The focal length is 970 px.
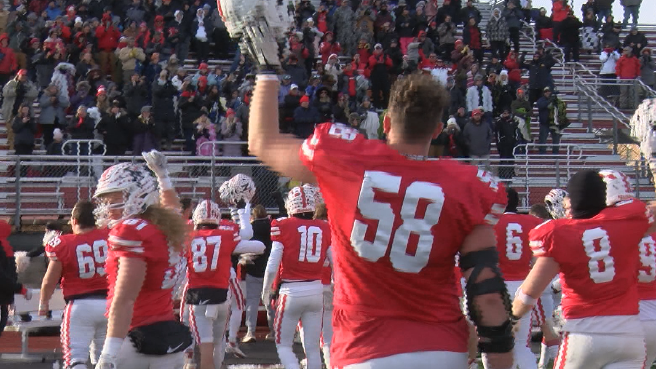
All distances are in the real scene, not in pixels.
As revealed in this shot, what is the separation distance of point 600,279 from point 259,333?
8.59 meters

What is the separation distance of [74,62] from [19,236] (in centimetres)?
465

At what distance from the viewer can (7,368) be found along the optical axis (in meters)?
10.4

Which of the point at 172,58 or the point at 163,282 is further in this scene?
the point at 172,58

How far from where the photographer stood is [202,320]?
866cm

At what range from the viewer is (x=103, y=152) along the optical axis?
1567cm

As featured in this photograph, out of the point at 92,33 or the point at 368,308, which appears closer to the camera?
the point at 368,308

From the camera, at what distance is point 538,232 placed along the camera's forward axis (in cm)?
531

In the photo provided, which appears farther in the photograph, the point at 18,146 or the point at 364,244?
the point at 18,146

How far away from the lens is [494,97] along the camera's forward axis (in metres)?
19.3

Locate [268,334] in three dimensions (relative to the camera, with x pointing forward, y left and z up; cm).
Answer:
(1272, 77, -195)

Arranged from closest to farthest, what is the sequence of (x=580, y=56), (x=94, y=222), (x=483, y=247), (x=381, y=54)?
(x=483, y=247), (x=94, y=222), (x=381, y=54), (x=580, y=56)

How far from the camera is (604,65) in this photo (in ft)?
71.7

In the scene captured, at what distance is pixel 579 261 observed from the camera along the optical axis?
5.27 meters

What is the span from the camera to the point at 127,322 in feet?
15.4

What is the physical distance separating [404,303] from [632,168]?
1430 cm

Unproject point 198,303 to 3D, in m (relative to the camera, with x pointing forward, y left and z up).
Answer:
(8.69, 1.16, -1.06)

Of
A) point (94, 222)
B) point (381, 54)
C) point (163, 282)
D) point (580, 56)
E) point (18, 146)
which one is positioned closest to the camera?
point (163, 282)

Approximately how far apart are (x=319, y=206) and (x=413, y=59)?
440 inches

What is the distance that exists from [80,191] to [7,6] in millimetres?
8023

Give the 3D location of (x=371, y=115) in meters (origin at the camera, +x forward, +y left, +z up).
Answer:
(16.79, -0.75, 1.19)

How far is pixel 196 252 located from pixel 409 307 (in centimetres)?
566

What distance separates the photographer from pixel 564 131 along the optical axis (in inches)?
810
